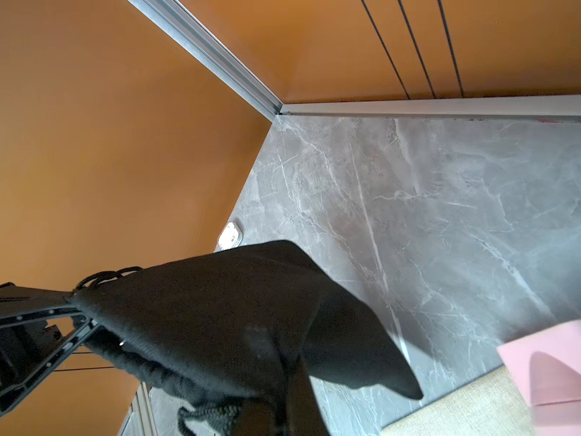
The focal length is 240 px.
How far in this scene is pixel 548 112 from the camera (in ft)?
0.846

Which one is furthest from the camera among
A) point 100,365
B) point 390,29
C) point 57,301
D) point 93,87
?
point 100,365

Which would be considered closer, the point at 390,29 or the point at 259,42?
the point at 390,29

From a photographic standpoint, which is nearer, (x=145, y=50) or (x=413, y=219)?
(x=413, y=219)

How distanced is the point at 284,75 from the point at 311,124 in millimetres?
108

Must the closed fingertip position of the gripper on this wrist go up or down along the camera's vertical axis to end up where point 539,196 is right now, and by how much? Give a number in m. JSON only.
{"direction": "up", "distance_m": 0.068}

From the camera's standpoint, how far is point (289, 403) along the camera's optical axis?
6.9 cm

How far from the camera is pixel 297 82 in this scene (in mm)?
492

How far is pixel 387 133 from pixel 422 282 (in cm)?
20.2

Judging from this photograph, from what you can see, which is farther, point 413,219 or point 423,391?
point 413,219

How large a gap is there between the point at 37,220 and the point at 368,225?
22.03 inches

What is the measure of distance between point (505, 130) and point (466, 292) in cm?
16.9

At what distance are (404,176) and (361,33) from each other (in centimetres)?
18.0

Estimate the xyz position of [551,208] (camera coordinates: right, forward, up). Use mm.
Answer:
(238, 233, 9)

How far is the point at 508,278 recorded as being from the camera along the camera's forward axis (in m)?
0.237

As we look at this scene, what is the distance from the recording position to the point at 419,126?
1.109ft

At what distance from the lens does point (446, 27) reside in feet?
0.858

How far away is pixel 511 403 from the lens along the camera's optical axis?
211 millimetres

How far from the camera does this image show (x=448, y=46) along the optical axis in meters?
0.277

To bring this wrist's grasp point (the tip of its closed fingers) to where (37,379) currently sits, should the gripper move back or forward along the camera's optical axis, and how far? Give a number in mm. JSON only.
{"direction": "forward", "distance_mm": 59}

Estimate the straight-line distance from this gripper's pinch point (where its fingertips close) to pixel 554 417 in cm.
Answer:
18.7

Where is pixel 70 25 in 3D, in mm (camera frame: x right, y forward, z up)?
(-348, 365, 284)

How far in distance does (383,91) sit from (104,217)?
563 mm

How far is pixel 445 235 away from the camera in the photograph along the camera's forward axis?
0.280 metres

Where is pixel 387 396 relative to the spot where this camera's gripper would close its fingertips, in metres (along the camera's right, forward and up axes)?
(0.107, 0.174, -0.130)

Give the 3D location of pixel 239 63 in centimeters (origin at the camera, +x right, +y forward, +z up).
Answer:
(-11.0, 51.7, 31.2)

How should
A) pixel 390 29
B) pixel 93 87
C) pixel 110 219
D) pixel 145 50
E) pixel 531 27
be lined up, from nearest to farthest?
pixel 531 27, pixel 390 29, pixel 93 87, pixel 145 50, pixel 110 219
